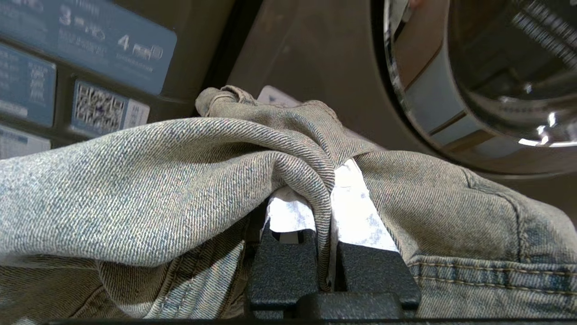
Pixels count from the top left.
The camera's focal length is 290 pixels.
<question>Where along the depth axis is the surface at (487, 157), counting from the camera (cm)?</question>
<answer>44.7</answer>
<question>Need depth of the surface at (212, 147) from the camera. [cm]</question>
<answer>10.2</answer>
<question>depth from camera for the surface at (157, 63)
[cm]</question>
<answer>38.8</answer>
